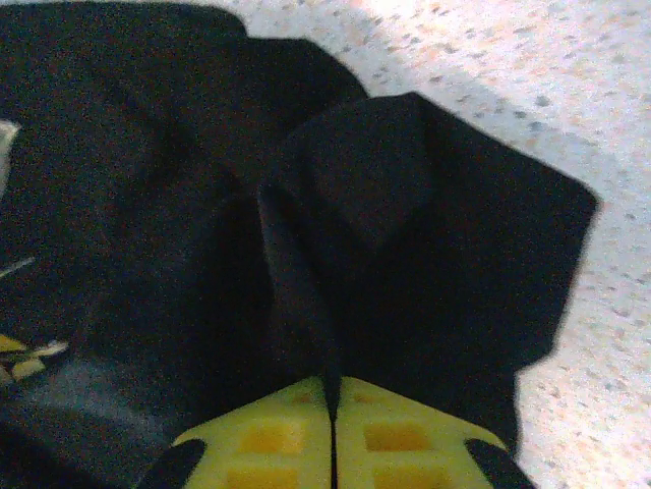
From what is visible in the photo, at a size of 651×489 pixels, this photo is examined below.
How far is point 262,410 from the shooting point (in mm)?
74

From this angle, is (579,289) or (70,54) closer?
(70,54)

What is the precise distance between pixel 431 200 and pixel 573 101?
0.07 metres

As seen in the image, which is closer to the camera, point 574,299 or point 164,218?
point 164,218

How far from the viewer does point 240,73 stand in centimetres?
10.9

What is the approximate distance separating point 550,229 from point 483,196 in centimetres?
2.1

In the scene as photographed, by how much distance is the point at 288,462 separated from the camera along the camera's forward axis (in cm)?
5.9

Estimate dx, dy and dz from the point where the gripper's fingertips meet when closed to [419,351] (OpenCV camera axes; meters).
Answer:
(0.025, -0.005, 0.022)

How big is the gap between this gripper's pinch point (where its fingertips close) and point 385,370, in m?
0.03

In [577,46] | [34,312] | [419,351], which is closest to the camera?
[34,312]

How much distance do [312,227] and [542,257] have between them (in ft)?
0.22

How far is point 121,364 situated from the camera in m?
0.09

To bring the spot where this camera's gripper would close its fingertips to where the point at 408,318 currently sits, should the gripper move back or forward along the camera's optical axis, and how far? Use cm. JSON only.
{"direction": "forward", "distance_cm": 2.2}

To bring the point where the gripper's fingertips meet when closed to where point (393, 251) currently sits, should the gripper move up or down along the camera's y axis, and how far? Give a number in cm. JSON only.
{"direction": "up", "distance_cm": 3.4}

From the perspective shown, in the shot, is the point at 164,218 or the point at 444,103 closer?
the point at 164,218

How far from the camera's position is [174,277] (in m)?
0.10

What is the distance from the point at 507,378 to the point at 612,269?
0.06m

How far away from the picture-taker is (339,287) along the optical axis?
10.9cm

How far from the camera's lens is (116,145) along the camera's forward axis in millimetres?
106

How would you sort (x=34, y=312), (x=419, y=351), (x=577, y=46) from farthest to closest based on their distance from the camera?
1. (x=577, y=46)
2. (x=419, y=351)
3. (x=34, y=312)

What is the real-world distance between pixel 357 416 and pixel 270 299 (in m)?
0.04

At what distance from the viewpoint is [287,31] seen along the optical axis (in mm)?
140

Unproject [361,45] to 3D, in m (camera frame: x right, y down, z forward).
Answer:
(0.012, -0.072, 0.139)

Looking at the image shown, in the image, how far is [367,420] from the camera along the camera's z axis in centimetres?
7.0

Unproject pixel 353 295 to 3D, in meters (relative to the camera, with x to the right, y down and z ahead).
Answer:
(0.007, 0.013, 0.111)

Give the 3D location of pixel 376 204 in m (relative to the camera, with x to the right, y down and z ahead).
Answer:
(0.013, -0.012, 0.107)
